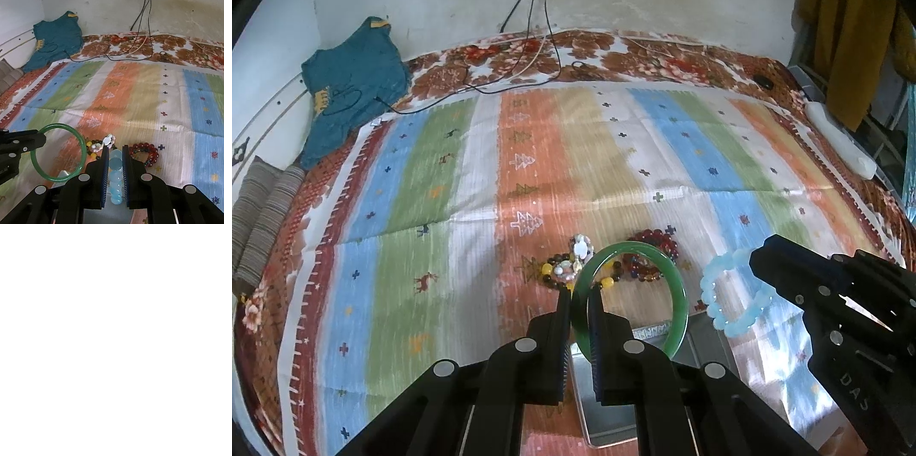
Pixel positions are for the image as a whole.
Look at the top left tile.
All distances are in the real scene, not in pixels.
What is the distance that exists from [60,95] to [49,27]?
0.81 m

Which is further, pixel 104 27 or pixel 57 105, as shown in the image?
pixel 104 27

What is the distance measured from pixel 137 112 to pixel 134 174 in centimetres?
32.9

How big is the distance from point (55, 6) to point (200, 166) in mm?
1416

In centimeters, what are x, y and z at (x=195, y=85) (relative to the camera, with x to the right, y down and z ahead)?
(32.7, -10.6, 47.9)

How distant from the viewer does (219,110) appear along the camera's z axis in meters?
0.37

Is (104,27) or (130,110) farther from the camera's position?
(104,27)

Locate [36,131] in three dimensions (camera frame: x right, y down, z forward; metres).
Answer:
(-0.098, 0.025, 0.163)

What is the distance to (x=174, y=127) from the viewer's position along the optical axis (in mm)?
337

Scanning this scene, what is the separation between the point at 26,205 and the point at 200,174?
1.034 feet

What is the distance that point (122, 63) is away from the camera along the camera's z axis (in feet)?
2.15

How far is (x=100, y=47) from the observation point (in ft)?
2.76

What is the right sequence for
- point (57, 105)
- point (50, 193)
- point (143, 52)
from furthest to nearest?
point (143, 52) > point (57, 105) > point (50, 193)

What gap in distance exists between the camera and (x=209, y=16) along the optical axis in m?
0.59

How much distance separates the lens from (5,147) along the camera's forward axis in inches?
3.94

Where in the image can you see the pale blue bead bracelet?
(115, 178)

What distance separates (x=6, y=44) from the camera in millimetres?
731

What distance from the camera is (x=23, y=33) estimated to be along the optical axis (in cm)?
84.7
